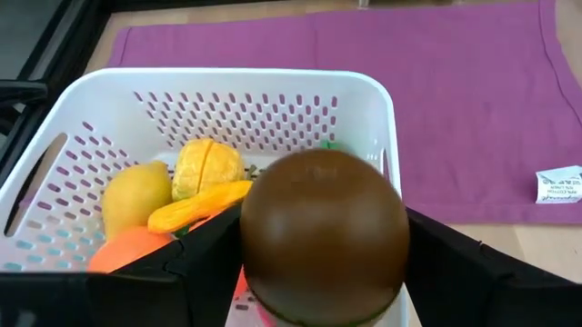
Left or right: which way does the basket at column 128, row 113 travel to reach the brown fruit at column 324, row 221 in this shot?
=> right
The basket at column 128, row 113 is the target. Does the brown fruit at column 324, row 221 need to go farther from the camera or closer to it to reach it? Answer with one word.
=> farther
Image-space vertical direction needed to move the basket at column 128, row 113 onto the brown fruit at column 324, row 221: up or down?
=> down
